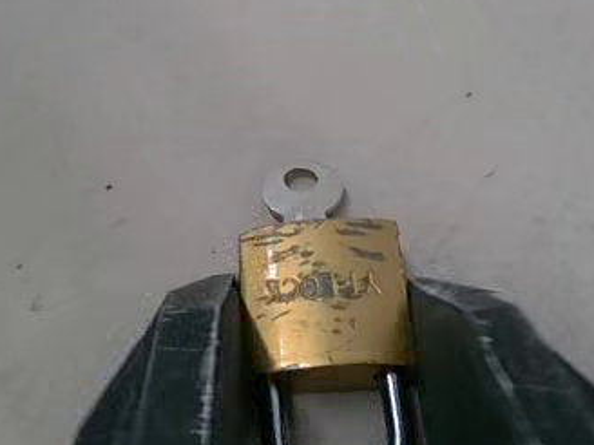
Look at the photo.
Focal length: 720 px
Range to the brass padlock at pixel (325,304)? I need it in cm.
9.7 cm
Check whether the distance from the camera to the spot at (55,53) is below 20 cm. Return a boolean.
True
For this image, determine the depth of the spot at (180,308). I need it in cm.
9.4 cm
Let me know the depth of the key at pixel (303,190). I need it in cm.
11.7 cm
depth of the spot at (198,125)
I need it in cm.
12.4 cm
Find the distance between the spot at (53,165) and the camera. I need it in cm.
11.9 cm
Guess how far the spot at (267,78) is from the lens. I need it in cm.
13.1 cm
Quick sanity check: the spot at (140,94) more than 6 cm out from the camera? Return a boolean.
True
